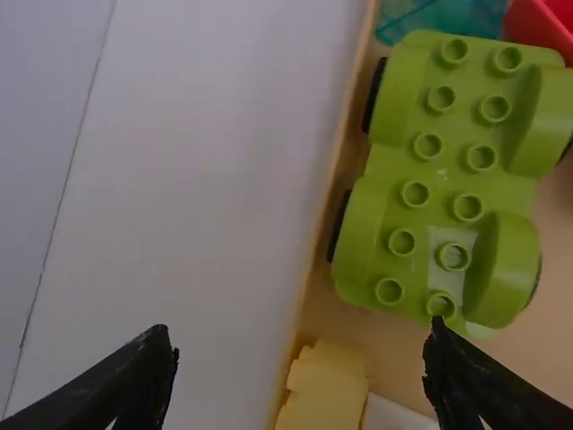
Question: Work out how much the end effector should move sideways and vertically to point at the lime-green wheeled block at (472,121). Use m. Just the number. Positive means right and down.
Answer: +0.059, -0.051

Question: In gripper-forward terms, how far away is the lime-green wheeled block from the tips, in m? Just the number.
Answer: 0.047

